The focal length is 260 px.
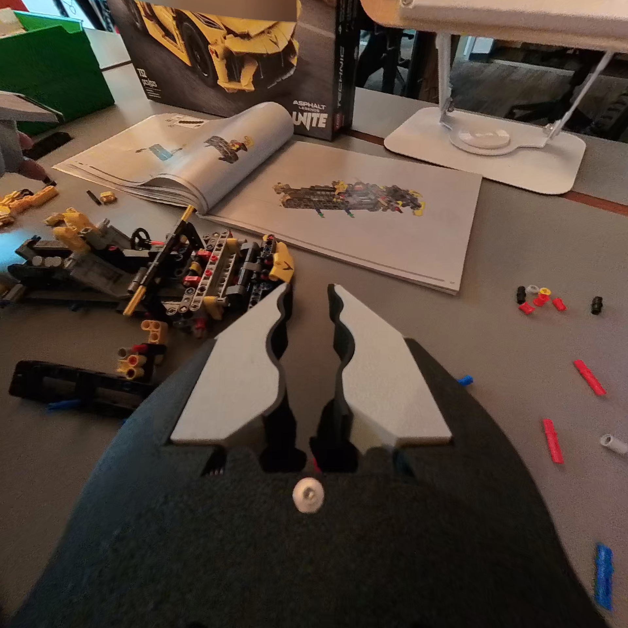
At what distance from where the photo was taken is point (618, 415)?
162 mm

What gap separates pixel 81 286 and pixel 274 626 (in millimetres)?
273

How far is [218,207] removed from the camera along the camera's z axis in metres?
0.289

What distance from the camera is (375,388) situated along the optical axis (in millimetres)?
76

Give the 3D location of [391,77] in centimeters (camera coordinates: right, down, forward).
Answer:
(46.1, -141.1, 157.1)

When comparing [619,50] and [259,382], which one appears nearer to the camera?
[259,382]

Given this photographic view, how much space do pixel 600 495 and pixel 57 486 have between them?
11.77 inches

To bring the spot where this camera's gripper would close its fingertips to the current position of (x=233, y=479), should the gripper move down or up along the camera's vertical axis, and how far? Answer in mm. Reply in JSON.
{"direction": "down", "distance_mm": 48}

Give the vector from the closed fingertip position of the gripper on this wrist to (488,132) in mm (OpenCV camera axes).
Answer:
(235, -228, 201)

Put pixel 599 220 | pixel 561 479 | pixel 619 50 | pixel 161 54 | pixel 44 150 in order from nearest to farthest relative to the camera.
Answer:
pixel 561 479, pixel 619 50, pixel 599 220, pixel 44 150, pixel 161 54

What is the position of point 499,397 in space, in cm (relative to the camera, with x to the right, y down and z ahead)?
(12.0, 5.4, 17.1)

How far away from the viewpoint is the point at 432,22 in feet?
0.802

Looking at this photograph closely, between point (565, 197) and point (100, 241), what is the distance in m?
0.447

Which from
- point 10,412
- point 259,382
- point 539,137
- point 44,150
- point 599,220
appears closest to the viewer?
point 259,382

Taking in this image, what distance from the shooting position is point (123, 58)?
0.640m

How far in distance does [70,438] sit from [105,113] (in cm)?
56.5

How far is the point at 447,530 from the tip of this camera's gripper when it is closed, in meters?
0.122

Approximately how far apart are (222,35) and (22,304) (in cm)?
39.5

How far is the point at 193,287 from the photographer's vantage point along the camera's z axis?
209mm

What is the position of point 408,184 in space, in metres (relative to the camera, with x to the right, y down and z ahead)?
(0.110, -0.150, 0.306)

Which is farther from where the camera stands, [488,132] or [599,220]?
[488,132]

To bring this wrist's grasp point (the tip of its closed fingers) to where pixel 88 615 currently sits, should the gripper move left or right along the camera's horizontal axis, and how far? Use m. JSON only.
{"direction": "left", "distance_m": 0.031}

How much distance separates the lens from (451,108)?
37.1cm

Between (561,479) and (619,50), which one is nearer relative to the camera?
(561,479)

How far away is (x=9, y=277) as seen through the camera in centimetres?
22.4

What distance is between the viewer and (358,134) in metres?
0.387

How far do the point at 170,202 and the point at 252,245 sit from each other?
0.148 m
